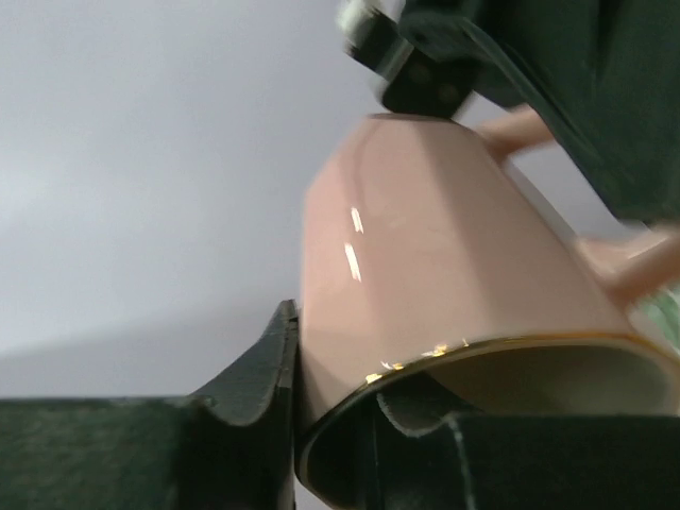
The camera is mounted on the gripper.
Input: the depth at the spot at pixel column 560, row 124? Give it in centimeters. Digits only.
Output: 10
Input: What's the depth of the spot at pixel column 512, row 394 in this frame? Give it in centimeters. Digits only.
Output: 12
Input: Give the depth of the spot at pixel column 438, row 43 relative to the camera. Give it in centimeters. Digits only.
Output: 15
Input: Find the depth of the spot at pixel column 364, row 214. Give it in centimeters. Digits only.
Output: 11
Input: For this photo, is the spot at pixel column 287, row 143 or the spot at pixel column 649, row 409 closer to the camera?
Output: spot at pixel column 649, row 409
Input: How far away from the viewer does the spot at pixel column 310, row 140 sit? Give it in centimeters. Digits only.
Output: 48
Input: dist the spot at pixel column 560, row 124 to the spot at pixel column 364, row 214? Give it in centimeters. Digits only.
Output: 5
